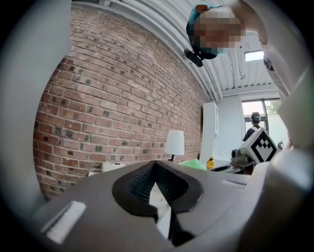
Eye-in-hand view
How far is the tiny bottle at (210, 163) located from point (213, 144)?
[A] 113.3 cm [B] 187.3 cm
[A]
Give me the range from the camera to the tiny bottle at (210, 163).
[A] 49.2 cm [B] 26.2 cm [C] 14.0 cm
[A]
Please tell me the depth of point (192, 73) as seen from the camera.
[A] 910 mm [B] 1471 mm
[B]
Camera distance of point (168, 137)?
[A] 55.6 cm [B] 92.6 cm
[A]
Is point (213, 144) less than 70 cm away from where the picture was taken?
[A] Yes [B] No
[B]
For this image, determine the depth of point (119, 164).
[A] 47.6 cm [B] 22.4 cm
[A]
